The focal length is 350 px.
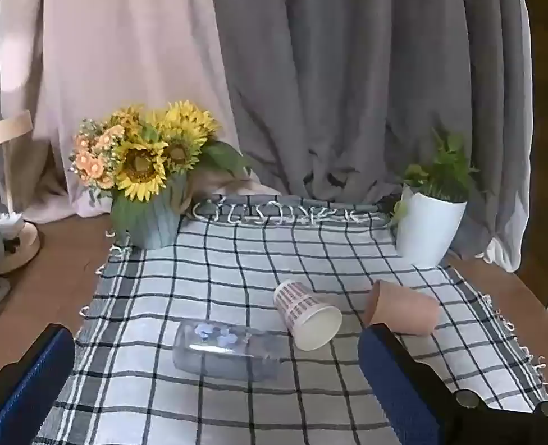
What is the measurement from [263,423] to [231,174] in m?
0.554

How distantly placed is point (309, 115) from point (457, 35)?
1.230 feet

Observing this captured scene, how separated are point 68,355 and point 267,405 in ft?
1.105

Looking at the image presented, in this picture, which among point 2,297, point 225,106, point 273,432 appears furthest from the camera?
point 225,106

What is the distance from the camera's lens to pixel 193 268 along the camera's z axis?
23.68 inches

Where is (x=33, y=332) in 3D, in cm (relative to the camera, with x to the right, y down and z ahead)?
(-35.4, 16.8, 40.6)

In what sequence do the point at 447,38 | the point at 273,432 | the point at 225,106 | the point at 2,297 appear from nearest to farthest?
1. the point at 273,432
2. the point at 2,297
3. the point at 447,38
4. the point at 225,106

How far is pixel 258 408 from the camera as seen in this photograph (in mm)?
364

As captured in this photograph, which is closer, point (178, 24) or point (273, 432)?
point (273, 432)

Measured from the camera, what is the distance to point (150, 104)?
64.7 cm

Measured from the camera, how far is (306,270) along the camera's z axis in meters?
0.632

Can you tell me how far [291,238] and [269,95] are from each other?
11.76 inches

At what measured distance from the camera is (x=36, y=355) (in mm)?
73

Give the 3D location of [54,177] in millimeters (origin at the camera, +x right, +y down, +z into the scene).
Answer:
(-536, -116, 725)

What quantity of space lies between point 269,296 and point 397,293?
0.205m

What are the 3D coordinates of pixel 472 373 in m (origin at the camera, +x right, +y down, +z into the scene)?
(0.309, 0.219, 0.423)

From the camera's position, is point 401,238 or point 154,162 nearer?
point 154,162

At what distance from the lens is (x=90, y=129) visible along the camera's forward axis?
1.564 ft

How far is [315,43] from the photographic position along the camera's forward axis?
1.987 ft

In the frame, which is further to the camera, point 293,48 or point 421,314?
point 293,48

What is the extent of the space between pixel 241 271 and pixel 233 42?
1.499 feet

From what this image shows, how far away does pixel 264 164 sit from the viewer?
0.800 meters

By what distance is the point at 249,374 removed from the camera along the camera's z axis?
39.7 centimetres
